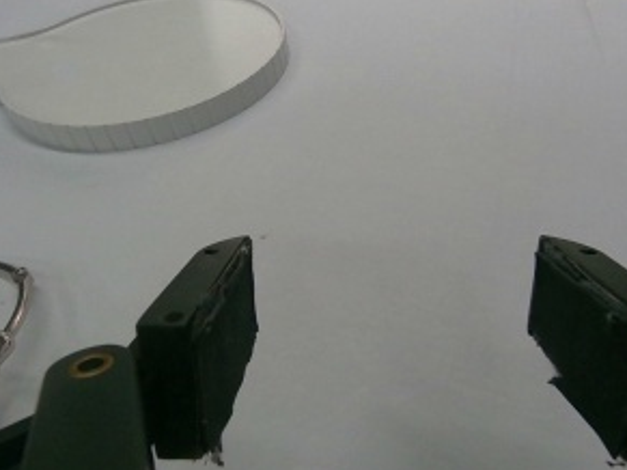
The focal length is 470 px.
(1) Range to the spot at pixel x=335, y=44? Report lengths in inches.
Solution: 12.0 inches
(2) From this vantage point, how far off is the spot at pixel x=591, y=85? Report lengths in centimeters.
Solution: 24.9 centimeters
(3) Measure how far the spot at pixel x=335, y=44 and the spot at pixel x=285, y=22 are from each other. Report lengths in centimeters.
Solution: 5.0 centimeters
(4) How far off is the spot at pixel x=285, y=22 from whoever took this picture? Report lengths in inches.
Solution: 13.1 inches
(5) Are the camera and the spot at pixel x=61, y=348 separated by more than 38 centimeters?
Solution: No
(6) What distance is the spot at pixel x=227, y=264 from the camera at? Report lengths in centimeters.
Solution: 8.7 centimeters
